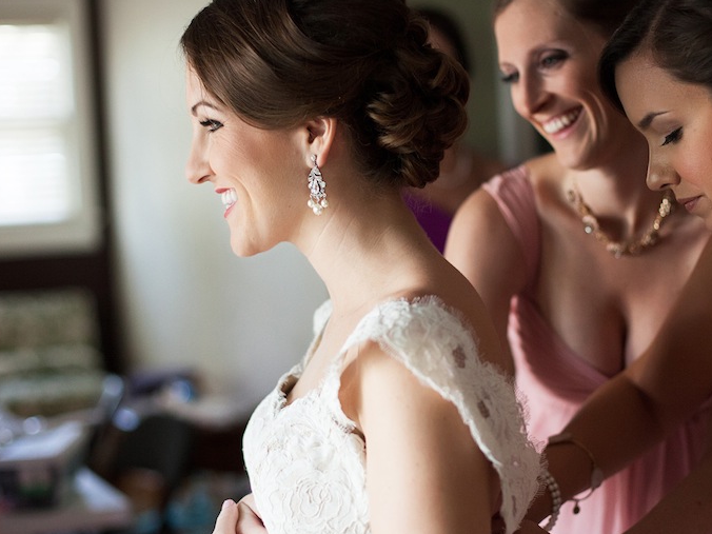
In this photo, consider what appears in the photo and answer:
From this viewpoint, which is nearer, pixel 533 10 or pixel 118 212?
pixel 533 10

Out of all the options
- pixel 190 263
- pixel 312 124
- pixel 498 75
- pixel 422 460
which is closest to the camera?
pixel 422 460

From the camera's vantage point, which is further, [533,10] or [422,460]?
[533,10]

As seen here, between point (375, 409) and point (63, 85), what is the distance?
780 cm

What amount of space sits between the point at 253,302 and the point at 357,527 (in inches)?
203

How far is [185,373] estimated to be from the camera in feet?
25.0

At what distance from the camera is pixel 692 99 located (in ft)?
4.21

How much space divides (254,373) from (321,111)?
17.4 feet

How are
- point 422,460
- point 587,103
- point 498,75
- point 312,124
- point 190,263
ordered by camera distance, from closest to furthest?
1. point 422,460
2. point 312,124
3. point 587,103
4. point 498,75
5. point 190,263

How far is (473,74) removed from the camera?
2940 mm

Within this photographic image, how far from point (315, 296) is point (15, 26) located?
4.76 m

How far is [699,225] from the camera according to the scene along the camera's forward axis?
1798mm

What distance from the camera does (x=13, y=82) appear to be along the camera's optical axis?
8.35 metres

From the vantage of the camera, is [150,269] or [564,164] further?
[150,269]

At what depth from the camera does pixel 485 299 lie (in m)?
1.81

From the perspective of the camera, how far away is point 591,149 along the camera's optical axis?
1771 mm

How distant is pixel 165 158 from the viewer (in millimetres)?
7361

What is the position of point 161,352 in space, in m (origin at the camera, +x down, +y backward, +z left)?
(0.62, -8.10, 1.41)

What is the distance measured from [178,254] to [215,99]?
20.9ft

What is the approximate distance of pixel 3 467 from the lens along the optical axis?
346cm

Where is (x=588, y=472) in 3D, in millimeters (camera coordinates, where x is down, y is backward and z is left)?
(302, -1609, -342)

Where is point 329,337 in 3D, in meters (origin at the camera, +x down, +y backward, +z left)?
(0.09, -1.42, 0.03)

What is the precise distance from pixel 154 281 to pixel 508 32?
648cm
